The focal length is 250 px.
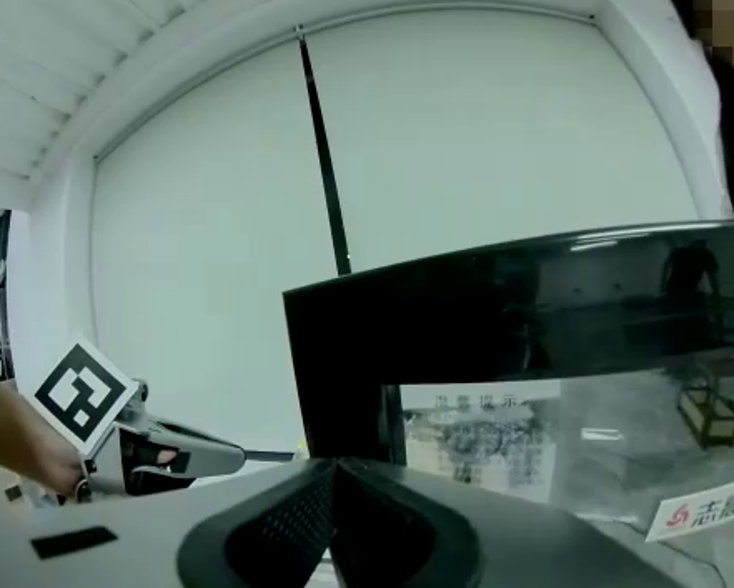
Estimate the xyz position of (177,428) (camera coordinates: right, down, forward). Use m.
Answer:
(-0.194, 0.134, 0.191)

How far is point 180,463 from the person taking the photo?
14.9 cm

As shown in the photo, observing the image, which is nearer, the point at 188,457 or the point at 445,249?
the point at 188,457

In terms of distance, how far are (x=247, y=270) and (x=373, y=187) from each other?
61.3 cm

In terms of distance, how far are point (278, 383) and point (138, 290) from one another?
0.998 m

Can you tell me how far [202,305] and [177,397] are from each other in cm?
52.5

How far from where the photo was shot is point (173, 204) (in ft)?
3.513

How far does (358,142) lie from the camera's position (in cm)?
99.9

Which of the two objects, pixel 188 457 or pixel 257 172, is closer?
pixel 188 457

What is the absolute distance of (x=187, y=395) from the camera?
0.998 metres

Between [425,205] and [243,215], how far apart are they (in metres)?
0.744

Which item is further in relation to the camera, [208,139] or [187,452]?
[208,139]

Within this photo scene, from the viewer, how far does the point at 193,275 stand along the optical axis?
1.023 meters

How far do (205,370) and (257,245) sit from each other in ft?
2.058

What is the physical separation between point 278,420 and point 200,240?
0.898 m

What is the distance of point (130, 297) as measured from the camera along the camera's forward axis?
1.088 meters

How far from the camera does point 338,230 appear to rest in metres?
0.982

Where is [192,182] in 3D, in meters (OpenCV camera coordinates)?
(-0.851, -0.592, 1.062)

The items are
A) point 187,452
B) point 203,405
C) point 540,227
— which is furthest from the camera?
point 203,405

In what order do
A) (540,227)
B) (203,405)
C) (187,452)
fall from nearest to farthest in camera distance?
(187,452), (540,227), (203,405)

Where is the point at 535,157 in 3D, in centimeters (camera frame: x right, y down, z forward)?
(66.8, -55.6, 88.0)

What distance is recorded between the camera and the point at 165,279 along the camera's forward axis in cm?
104.9

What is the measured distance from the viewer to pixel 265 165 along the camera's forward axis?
1.008 m
